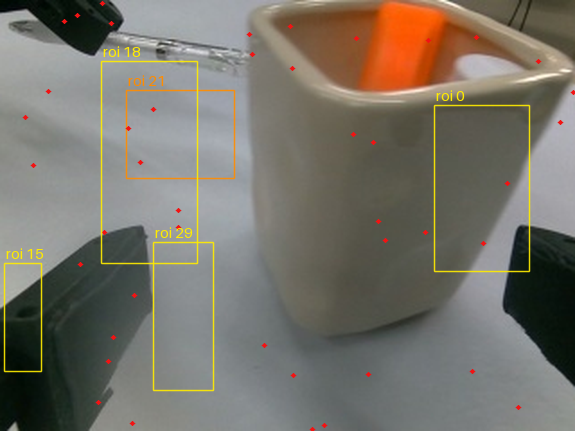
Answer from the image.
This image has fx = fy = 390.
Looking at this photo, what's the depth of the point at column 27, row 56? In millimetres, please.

The point at column 27, row 56 lies at roughly 363 mm from the camera.

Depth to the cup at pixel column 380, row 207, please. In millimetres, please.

The camera depth at the cup at pixel column 380, row 207 is 107 mm.

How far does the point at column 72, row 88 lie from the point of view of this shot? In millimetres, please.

The point at column 72, row 88 is at a depth of 315 mm.

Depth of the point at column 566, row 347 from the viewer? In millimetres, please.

Relative to the camera, the point at column 566, row 347 sits at a depth of 75 mm.

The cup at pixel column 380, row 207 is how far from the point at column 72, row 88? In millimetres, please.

The point at column 72, row 88 and the cup at pixel column 380, row 207 sit about 304 mm from each other.

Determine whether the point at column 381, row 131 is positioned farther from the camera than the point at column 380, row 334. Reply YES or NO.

NO

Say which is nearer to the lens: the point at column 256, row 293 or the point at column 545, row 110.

Of the point at column 256, row 293 and the point at column 545, row 110, the shallower in depth is the point at column 545, row 110.

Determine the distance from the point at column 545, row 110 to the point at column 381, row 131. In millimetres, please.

The direct distance between the point at column 545, row 110 and the point at column 381, row 131 works out to 51 mm.

